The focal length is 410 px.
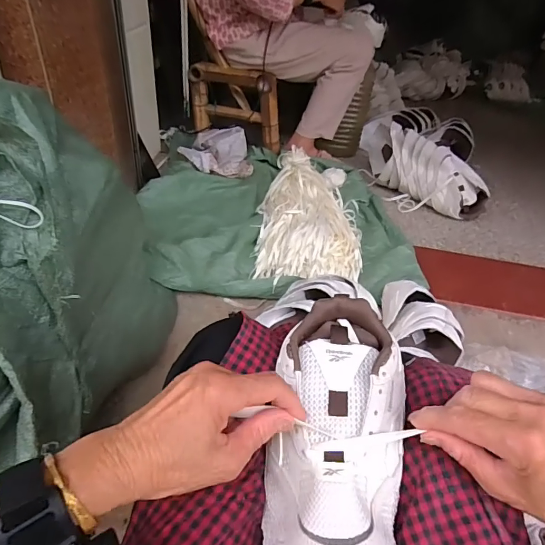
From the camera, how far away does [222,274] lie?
1.006m

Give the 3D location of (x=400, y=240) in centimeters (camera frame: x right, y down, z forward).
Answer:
(34.7, -8.8, 112.2)

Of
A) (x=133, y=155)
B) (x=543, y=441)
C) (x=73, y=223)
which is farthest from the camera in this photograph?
(x=133, y=155)

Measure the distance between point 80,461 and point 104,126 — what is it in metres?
0.996

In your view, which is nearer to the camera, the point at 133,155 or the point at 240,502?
the point at 240,502

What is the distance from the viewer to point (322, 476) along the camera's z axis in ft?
1.014

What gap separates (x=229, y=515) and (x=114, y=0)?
1045 millimetres

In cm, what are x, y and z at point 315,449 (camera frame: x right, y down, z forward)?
(3.3, 13.6, 31.8)

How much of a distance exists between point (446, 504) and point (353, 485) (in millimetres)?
76

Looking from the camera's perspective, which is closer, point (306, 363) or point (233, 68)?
point (306, 363)

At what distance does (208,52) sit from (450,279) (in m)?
0.993

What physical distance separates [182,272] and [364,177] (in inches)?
28.17

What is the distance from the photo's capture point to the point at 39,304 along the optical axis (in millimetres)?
541

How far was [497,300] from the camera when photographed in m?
1.006

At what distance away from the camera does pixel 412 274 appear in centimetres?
101.4

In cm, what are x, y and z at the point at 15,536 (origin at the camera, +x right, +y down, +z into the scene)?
(-13.6, 13.9, 21.8)

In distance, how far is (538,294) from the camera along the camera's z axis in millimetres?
1025

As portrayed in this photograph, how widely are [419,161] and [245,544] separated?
116.1 centimetres

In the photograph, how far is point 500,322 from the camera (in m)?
0.957

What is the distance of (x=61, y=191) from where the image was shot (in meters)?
0.600

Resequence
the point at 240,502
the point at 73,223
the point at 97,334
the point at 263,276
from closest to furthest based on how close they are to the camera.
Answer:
the point at 240,502 → the point at 73,223 → the point at 97,334 → the point at 263,276

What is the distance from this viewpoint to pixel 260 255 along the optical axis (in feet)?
3.333
